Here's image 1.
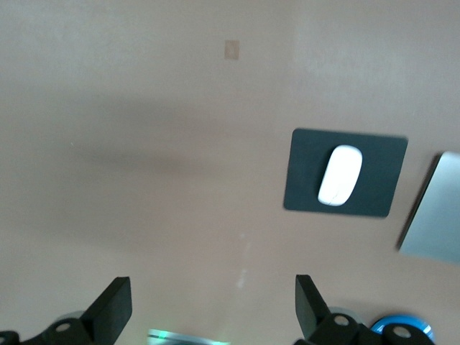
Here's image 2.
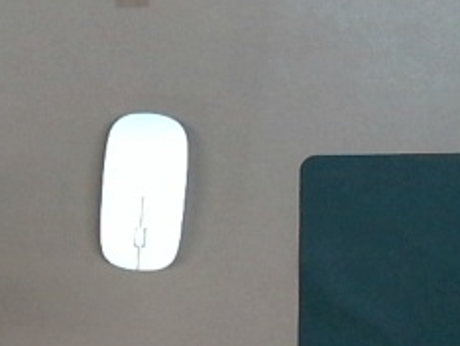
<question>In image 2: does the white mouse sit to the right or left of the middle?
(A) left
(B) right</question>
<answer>(A)</answer>
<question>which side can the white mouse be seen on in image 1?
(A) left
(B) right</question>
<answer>(B)</answer>
